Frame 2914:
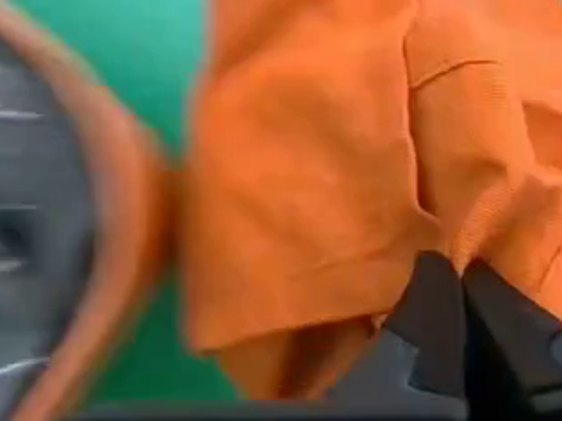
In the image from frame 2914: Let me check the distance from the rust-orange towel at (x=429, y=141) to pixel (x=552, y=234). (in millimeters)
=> About 30 mm.
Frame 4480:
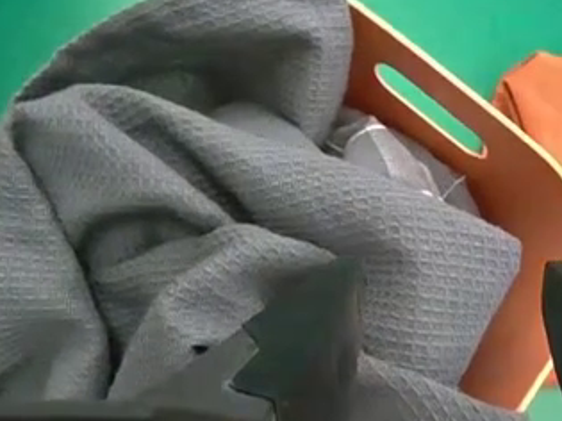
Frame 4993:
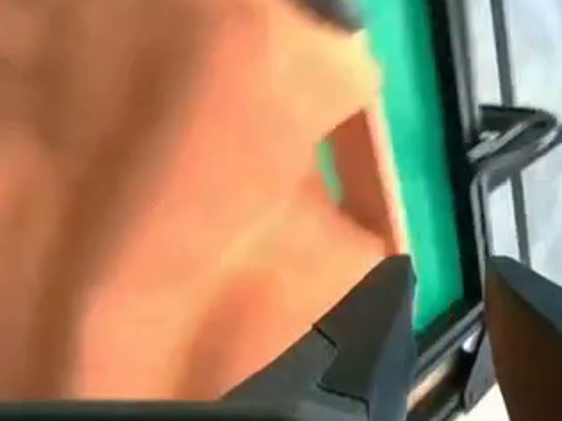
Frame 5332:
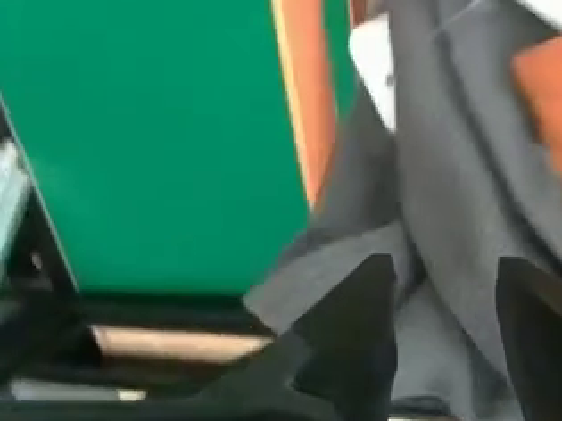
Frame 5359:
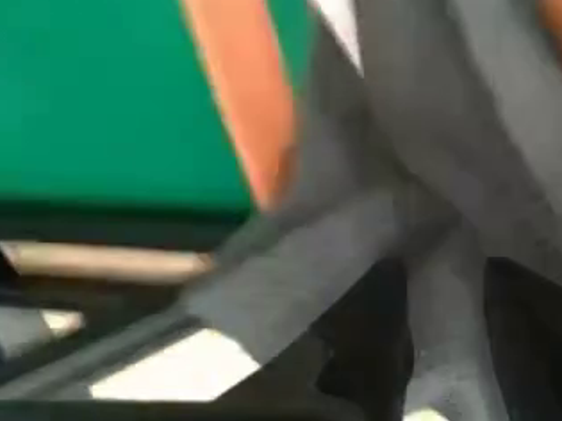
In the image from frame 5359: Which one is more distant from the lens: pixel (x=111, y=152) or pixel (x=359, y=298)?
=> Pixel (x=111, y=152).
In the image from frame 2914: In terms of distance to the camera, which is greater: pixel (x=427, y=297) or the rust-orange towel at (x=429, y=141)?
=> The rust-orange towel at (x=429, y=141).
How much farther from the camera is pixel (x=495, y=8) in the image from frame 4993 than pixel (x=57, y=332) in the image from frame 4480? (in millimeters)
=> 1596 mm.
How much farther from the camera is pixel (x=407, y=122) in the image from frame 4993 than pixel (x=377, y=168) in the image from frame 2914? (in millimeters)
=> 258 mm.
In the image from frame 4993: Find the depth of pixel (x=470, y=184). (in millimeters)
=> About 392 mm.
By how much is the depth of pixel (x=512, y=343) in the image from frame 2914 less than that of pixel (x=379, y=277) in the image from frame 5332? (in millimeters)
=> 26 mm.
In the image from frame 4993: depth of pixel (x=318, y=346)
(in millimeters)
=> About 71 mm.
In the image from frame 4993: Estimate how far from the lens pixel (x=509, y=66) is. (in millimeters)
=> About 1909 mm.
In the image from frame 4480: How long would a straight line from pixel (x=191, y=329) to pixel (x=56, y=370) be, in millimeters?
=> About 63 mm.
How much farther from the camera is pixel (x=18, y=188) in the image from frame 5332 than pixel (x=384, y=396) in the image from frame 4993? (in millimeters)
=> 362 mm.
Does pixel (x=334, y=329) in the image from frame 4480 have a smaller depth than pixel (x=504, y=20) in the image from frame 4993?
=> Yes.
